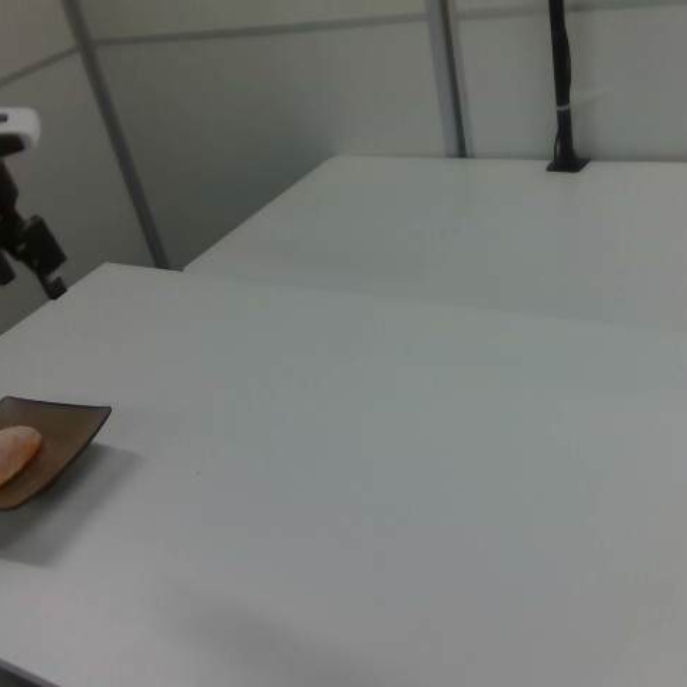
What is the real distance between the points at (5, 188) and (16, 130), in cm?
7.4
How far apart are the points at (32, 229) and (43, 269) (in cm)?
4.6
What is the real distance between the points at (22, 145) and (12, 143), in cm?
0.9
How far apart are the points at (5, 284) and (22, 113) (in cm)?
22.6
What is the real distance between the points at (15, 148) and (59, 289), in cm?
16.9
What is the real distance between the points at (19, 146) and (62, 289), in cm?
17.1
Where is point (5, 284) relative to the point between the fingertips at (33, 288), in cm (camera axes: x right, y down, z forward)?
-4.1, -0.6, 1.7
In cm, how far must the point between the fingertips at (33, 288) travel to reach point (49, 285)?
5.5
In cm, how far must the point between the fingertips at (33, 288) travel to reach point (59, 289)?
5.5
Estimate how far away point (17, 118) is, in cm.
88.8
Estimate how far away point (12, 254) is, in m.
0.944
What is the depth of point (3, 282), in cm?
102.7
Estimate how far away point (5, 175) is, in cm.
91.5
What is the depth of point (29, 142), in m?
0.880
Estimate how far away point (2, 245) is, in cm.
94.3
